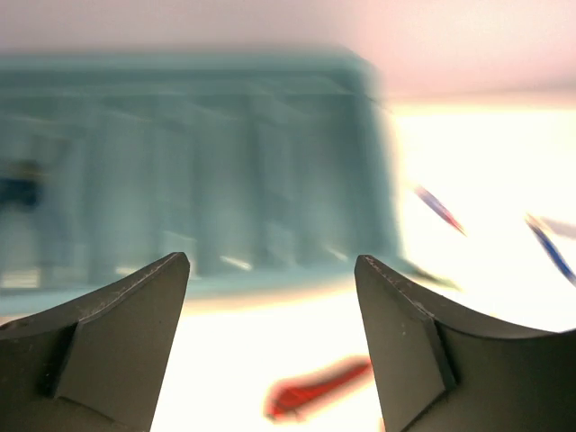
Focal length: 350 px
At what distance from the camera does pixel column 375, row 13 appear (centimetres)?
About 40.9 centimetres.
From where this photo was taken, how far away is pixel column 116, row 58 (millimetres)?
About 422 millimetres.
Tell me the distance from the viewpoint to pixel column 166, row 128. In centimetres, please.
About 46.6 centimetres.
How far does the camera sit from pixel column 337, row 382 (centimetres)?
About 42.4 centimetres.
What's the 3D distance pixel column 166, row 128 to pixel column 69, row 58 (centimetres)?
About 13.3 centimetres.
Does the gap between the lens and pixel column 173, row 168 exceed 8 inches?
Yes.
